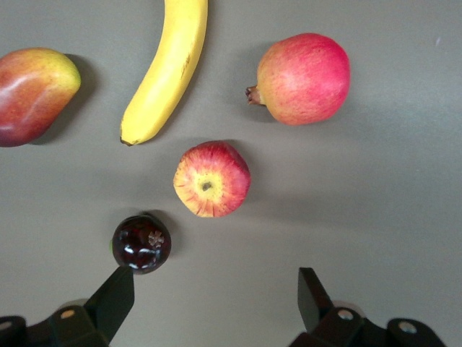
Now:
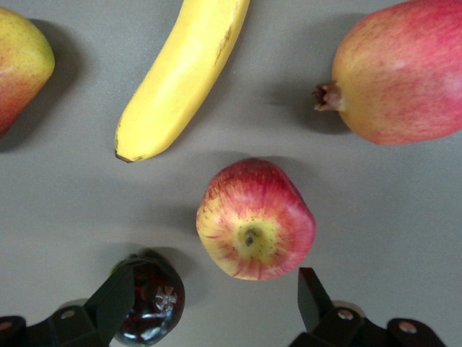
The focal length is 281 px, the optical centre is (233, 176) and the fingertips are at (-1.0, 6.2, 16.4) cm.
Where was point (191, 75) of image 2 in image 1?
[167, 85]
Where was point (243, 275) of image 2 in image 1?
[203, 212]
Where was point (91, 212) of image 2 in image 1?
[104, 185]
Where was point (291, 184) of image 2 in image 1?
[236, 154]
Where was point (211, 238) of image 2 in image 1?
[180, 187]
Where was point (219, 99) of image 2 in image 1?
[190, 101]
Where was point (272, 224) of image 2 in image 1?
[218, 176]
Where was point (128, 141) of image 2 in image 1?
[128, 130]
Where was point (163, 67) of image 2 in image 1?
[149, 81]
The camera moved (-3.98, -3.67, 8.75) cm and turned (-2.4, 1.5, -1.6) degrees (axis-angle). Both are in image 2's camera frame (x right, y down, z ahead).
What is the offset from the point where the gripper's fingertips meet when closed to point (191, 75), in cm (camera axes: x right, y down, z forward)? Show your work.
Match in image 1: (167, 85)
Lens distortion: small
With the camera's turn undone = (167, 85) rotated by (2.4, -1.5, 1.6) degrees = (161, 69)
Disparity in x = 161 - 191 = -30 px
Pixels from centre = 161 - 233 = -72 px
Depth = (focal length * move right - pixels from centre * move ahead) / disparity = (281 * (-3.98) - (-72) * 8.75) / (-30) = (-1118.38 - (-630)) / (-30) = -488.38 / (-30) = 16.3 cm
Right of the camera = (x - centre x) * depth / focal length = (191 - 233) * 16.3 / 281 = -2.4 cm
Down from the camera = (y - centre y) * depth / focal length = (75 - 176) * 16.3 / 281 = -5.9 cm
Offset = (right, down, depth) - fingertips = (-2.4, -5.9, 16.3) - (-1.0, 6.2, 16.4) = (-1.4, -12.1, -0.1) cm
Would closing now pinch that exact spot? no
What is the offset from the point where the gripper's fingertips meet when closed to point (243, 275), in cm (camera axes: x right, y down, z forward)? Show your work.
Match in image 1: (203, 212)
Lens distortion: small
With the camera's turn undone = (203, 212) rotated by (2.4, -1.5, 1.6) degrees = (195, 199)
Disparity in y = 199 - 275 = -76 px
Pixels from centre = 199 - 176 = 23 px
Depth = (focal length * move down - pixels from centre * move ahead) / disparity = (281 * (-3.67) - 23 * 8.75) / (-76) = (-1031.27 - 201.25) / (-76) = -1232.52 / (-76) = 16.2 cm
Right of the camera = (x - centre x) * depth / focal length = (243 - 233) * 16.2 / 281 = 0.6 cm
Down from the camera = (y - centre y) * depth / focal length = (275 - 176) * 16.2 / 281 = 5.7 cm
Offset = (right, down, depth) - fingertips = (0.6, 5.7, 16.2) - (-1.0, 6.2, 16.4) = (1.6, -0.5, -0.2) cm
Would closing now pinch that exact spot? yes
